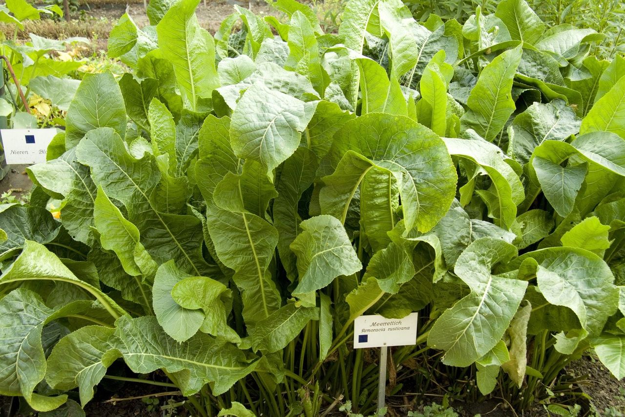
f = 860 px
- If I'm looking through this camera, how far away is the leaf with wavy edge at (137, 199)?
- About 5.3 feet
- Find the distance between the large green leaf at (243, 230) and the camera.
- About 5.1 feet
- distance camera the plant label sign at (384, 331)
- About 5.4 feet
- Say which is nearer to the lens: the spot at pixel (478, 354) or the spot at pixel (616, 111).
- The spot at pixel (478, 354)
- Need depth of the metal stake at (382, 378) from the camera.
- About 5.6 feet
